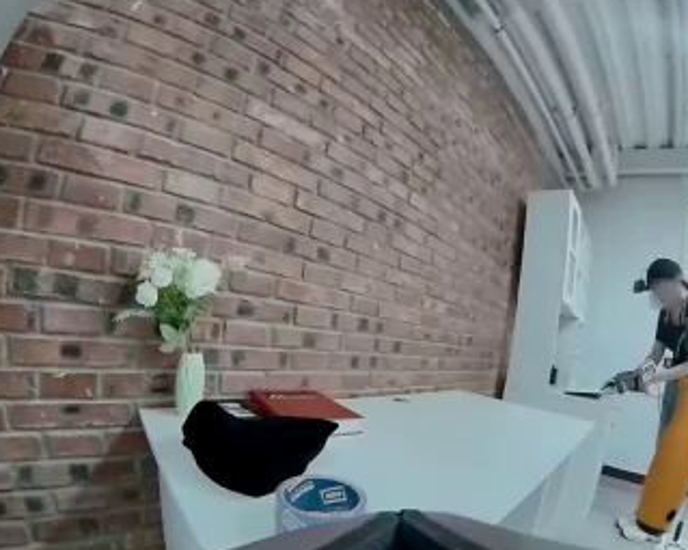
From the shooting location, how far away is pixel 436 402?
1015 mm

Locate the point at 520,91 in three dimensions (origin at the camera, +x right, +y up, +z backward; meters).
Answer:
(1.028, 1.202, -1.811)

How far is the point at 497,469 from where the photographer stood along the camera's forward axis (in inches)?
18.16

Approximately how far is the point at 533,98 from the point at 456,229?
121.8cm

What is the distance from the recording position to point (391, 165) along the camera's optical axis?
108.4cm

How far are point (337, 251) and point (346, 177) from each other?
0.708 feet

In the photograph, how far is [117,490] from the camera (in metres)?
0.520

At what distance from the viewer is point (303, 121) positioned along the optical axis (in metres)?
0.868

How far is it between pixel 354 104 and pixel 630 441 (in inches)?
116.43

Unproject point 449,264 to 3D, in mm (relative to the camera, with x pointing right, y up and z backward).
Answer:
(430, 56, -1313)

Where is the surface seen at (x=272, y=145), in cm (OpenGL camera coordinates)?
(-17.5, 31.8, -81.3)

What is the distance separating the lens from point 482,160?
151.5 cm

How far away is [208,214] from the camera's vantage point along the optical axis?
71.0 cm

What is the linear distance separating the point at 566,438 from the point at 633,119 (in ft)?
9.143

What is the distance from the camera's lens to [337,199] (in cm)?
94.1

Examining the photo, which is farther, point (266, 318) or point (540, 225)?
point (540, 225)

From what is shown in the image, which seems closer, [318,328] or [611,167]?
[318,328]

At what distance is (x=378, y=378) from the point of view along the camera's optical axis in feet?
3.367

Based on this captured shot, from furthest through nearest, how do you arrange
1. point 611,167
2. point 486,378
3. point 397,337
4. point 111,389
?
point 611,167, point 486,378, point 397,337, point 111,389

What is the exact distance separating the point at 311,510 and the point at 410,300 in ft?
3.008

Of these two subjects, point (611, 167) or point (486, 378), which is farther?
point (611, 167)

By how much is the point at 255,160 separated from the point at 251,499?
2.320 ft

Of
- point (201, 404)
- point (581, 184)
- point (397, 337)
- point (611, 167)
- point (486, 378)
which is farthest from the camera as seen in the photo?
point (581, 184)
